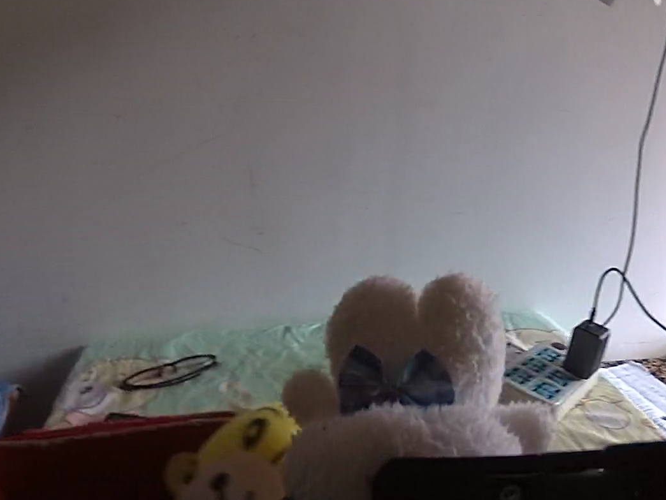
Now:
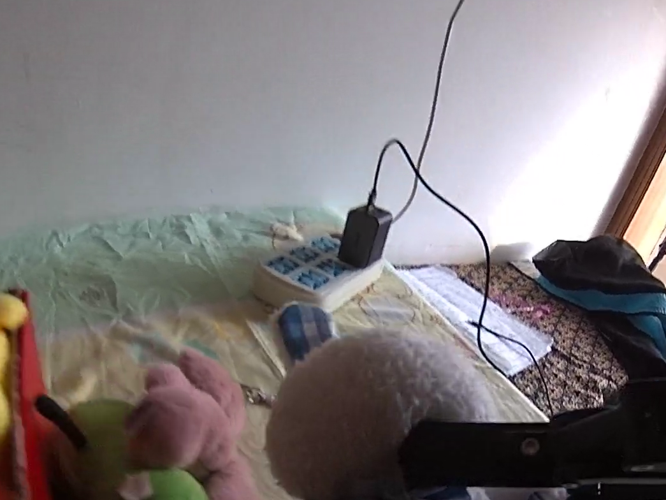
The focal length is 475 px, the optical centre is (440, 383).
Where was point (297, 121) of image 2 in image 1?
[509, 234]
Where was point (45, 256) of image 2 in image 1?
[283, 351]
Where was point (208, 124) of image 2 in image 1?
[430, 236]
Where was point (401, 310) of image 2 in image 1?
[617, 415]
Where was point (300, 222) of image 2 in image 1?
[518, 329]
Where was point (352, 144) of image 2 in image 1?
[556, 253]
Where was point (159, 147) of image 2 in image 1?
[386, 257]
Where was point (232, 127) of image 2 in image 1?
[452, 240]
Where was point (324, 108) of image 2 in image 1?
[531, 220]
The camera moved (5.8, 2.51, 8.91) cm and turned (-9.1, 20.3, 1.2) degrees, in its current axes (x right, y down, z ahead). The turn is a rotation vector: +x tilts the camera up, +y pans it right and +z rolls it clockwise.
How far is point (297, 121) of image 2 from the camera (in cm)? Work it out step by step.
In image 1: (509, 234)
Lens distortion: too large to triangulate
Estimated depth ≈ 59.2 cm
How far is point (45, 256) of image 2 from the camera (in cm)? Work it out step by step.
In image 1: (283, 351)
Lens distortion: too large to triangulate
Estimated depth ≈ 39.9 cm
